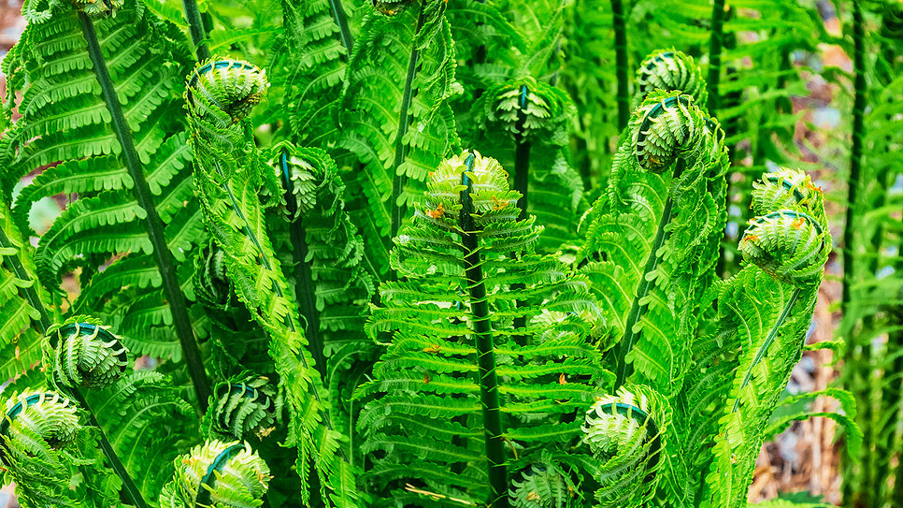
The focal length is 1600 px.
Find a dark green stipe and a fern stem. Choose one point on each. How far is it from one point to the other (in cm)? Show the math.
Dark green stipe: at (150, 215), depth ~ 84.6 cm
Fern stem: at (486, 386), depth ~ 76.5 cm
Difference in the image plane ~ 19.4 cm
Depth difference = 84.6 - 76.5 = 8.1 cm
Distance = sqrt(difference in the image plane**2 + depth difference**2) = sqrt(19.4**2 + 8.1**2) = 21.0 cm
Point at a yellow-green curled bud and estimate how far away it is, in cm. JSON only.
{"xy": [222, 482], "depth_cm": 67.9}
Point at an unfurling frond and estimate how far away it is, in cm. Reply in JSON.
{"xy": [785, 246], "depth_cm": 72.1}
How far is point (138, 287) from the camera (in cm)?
87.6
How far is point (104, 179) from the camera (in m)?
0.835
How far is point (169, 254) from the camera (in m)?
0.852
